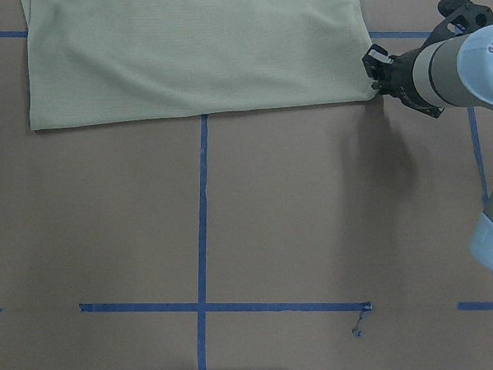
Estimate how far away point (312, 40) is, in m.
0.881
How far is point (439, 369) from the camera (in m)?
0.735
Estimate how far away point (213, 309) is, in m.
0.759
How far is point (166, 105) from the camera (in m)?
0.846
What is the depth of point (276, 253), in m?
0.787
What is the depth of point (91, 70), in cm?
85.1
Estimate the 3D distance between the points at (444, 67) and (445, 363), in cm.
40.4
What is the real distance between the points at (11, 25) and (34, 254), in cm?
35.5
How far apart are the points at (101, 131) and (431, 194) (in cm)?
48.3
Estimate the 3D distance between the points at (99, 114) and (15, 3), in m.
0.241
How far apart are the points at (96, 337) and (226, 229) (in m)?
0.217
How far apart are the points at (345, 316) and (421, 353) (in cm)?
10.4
